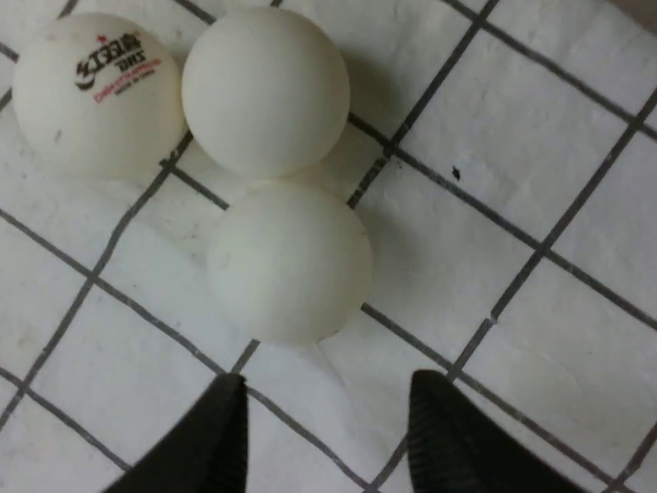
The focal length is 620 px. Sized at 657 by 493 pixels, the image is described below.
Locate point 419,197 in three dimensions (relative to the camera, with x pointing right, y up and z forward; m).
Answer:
(0.024, 0.013, 0.167)

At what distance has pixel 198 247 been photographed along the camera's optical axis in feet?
0.562

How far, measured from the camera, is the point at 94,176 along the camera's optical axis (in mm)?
149

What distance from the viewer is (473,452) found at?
0.085 metres

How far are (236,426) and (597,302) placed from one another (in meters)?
0.107

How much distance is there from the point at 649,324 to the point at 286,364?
0.095 m

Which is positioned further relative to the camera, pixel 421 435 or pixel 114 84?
pixel 114 84

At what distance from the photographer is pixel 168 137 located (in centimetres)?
15.0

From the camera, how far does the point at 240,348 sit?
0.172 m

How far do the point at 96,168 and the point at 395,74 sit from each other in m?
0.080

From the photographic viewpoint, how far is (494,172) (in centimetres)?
16.6

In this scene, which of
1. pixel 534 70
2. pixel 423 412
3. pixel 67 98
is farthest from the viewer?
pixel 534 70

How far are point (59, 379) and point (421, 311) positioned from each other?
0.105 m

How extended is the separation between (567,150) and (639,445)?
79 millimetres

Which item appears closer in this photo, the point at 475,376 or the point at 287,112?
the point at 287,112

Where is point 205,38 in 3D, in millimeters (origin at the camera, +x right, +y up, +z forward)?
(-28, 47, 139)

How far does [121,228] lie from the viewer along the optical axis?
0.566 ft

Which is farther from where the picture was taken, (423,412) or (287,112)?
(287,112)

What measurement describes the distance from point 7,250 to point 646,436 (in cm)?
18.2

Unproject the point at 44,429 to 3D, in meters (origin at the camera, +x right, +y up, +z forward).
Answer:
(-0.083, -0.053, 0.178)

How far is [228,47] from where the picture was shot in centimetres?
13.5

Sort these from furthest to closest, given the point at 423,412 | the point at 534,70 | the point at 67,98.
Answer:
the point at 534,70
the point at 67,98
the point at 423,412

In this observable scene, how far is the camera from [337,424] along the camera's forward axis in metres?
0.170
